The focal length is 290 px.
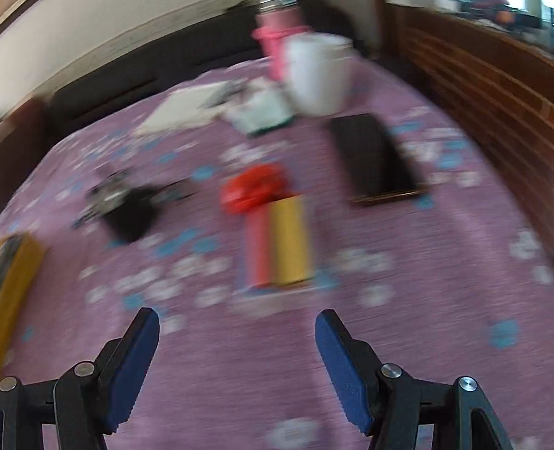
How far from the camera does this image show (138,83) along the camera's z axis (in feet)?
4.25

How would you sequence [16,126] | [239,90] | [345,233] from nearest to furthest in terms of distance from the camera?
[345,233]
[239,90]
[16,126]

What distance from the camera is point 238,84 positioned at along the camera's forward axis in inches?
18.61

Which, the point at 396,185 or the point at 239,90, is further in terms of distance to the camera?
the point at 239,90

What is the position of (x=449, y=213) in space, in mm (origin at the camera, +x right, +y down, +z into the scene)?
(160, -12, 228)

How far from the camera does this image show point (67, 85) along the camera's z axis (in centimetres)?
127.2

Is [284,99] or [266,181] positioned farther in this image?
[284,99]

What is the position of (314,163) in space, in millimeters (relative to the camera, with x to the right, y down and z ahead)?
(43, -68, 310)

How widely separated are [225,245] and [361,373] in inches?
7.72

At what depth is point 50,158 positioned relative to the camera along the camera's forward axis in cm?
58.3

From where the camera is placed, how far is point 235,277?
22.9 centimetres

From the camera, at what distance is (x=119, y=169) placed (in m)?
0.41

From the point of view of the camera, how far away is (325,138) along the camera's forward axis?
0.34 meters

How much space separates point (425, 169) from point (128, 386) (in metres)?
0.30

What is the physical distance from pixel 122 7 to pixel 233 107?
153.8 cm

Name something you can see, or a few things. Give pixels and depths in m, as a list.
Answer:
- red-and-yellow pack (280,242): 0.220 m
- phone (374,159): 0.285 m

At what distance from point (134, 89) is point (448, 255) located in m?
1.64

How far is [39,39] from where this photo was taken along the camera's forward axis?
105.5 centimetres
